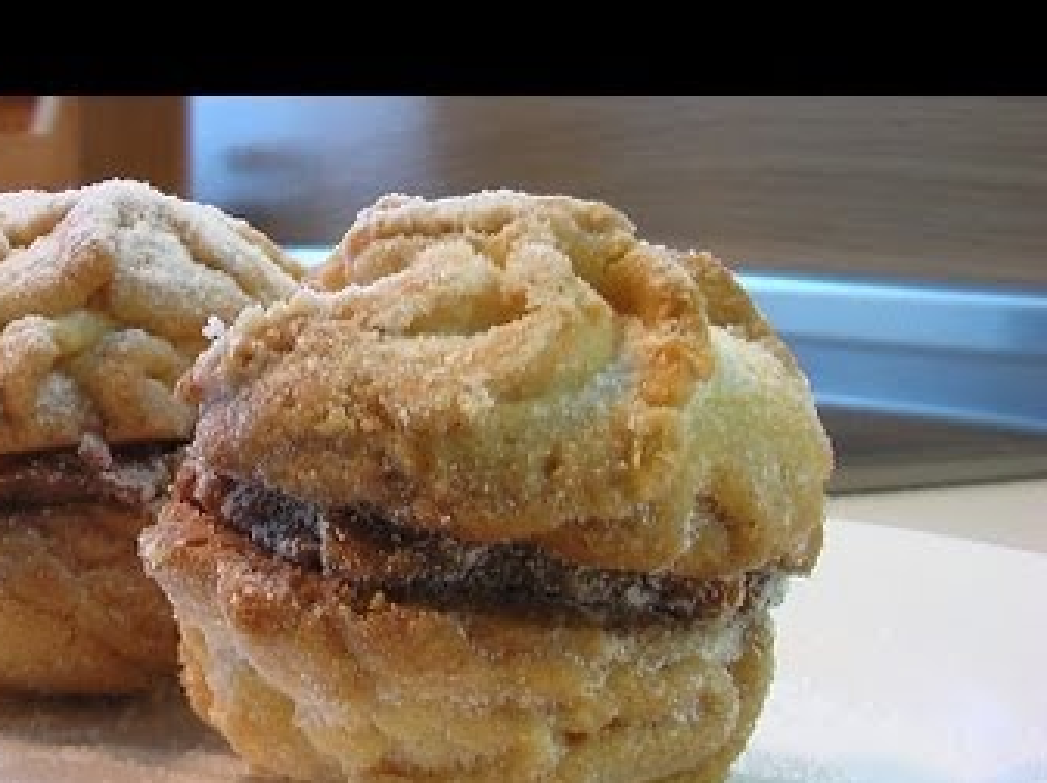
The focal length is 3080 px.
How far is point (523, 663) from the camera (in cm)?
24.9
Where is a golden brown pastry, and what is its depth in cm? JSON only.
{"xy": [492, 520], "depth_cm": 24.5}
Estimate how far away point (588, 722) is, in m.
0.253
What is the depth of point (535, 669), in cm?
24.9
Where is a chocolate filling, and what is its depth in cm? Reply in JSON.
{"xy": [464, 563], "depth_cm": 24.9}
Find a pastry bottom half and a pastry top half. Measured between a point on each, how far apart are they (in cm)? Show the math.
Pastry bottom half: pixel (452, 694), depth ~ 24.9 cm
Pastry top half: pixel (523, 389), depth ~ 24.6 cm
Gap across the image ~ 2.5 cm
Depth gap = 24.9 - 24.6 = 0.3 cm
Distance = sqrt(gap across the image**2 + depth gap**2) = sqrt(2.5**2 + 0.3**2) = 2.5 cm
